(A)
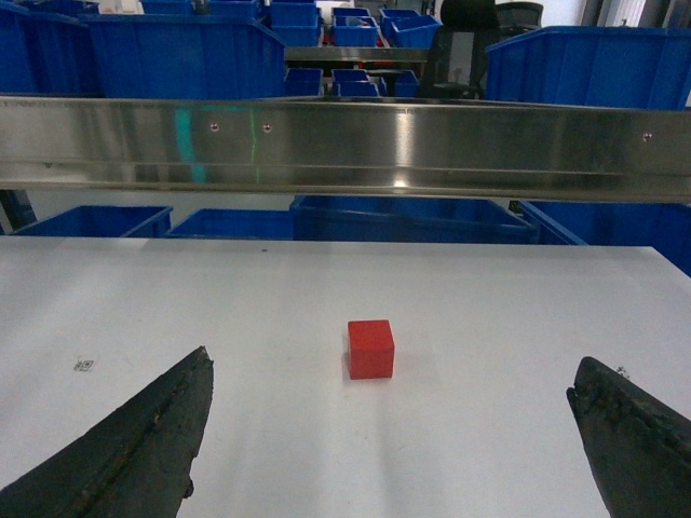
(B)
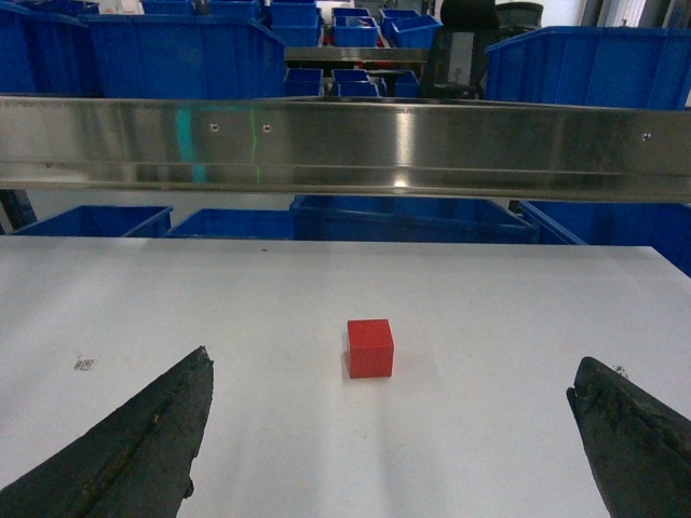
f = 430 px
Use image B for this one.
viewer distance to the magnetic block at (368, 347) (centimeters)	34.9
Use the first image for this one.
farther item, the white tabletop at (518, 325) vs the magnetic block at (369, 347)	white tabletop
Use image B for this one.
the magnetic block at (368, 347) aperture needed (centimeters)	3.7
